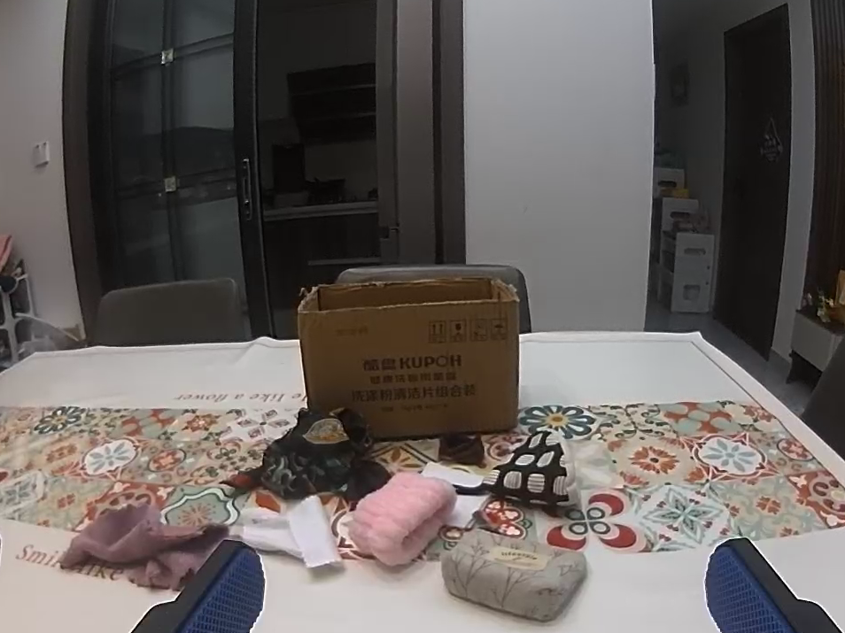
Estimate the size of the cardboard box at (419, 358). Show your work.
Real span ≈ 22.8 cm
Edge pixels: (303, 364), (518, 353)
Span in pixels = √((518 − 303)² + (364 − 353)²) = 215 px
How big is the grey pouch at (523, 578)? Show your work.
Real span ≈ 9.9 cm
Edge pixels: (441, 560), (576, 590)
Span in pixels = √((576 − 441)² + (590 − 560)²) = 138 px
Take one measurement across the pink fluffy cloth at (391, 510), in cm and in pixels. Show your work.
Real span ≈ 6.4 cm
Edge pixels: (366, 496), (435, 535)
Span in pixels = √((435 − 366)² + (535 − 496)²) = 79 px
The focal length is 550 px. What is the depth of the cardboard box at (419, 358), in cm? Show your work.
Distance = focal length × real span ÷ span in pixels = 550 × 22.8 ÷ 215 = 58.3 cm
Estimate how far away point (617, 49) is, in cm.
141.5
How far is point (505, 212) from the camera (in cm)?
163.4
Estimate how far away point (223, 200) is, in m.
1.729
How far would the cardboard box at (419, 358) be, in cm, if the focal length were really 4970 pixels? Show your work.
Distance = focal length × real span ÷ span in pixels = 4970 × 22.8 ÷ 215 = 527.1 cm
